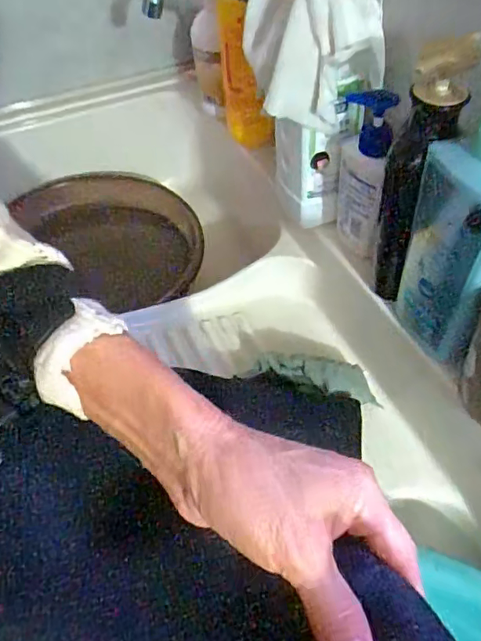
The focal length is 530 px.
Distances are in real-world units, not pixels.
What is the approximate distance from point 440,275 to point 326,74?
204 mm

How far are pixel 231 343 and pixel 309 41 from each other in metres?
0.339

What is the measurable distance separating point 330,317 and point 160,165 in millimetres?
423

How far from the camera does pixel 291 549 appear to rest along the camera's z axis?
0.211 m

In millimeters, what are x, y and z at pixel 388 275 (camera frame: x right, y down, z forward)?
(144, -43, 511)

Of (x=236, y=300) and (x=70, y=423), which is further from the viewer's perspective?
(x=236, y=300)

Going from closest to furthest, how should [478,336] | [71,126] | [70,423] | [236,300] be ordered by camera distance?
[70,423]
[478,336]
[236,300]
[71,126]

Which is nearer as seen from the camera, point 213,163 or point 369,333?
point 369,333

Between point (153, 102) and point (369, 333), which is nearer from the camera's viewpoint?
point (369, 333)

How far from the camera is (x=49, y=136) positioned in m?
0.851

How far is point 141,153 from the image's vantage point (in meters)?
0.895

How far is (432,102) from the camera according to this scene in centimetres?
39.8

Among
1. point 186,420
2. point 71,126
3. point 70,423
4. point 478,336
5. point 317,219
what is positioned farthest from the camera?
point 71,126

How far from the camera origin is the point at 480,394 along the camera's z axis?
428 mm

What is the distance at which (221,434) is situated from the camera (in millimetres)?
229

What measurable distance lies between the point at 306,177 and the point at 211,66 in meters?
0.302

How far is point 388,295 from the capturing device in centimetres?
52.0

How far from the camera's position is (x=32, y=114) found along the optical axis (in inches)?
32.53

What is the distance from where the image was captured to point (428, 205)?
0.423 metres

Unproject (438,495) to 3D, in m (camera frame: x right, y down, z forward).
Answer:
(0.195, 0.172, 0.518)

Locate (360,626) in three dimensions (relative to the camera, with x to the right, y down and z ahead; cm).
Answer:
(4.9, 12.3, 21.4)

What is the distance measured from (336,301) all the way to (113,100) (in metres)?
0.480

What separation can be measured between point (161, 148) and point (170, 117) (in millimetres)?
54
